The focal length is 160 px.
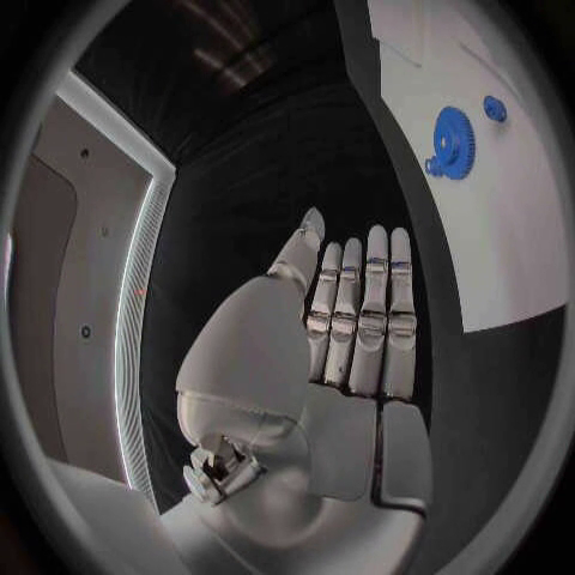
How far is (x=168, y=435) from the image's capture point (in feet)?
2.269

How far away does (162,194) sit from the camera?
1203 mm

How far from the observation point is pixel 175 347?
76.6 centimetres

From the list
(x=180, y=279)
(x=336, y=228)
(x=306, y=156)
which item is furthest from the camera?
(x=180, y=279)

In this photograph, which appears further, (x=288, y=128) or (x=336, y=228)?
(x=288, y=128)

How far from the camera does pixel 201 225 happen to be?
2.853 ft

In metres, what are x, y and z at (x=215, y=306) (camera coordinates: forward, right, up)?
(0.693, -0.335, -0.068)

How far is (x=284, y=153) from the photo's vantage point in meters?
0.725

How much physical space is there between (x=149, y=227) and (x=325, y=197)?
4.868 ft

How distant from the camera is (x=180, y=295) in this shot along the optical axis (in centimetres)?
82.6

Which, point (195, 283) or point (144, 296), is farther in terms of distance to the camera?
point (144, 296)

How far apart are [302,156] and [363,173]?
0.303 meters

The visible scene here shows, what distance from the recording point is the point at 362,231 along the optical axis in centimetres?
49.9

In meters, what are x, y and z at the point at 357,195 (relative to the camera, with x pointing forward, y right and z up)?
(0.529, 0.258, 0.273)

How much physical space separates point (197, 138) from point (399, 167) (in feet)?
5.542

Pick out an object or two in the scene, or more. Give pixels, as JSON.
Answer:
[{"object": "white board", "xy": [503, 238]}]

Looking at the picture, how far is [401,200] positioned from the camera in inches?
18.06

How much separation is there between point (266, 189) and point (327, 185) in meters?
0.293
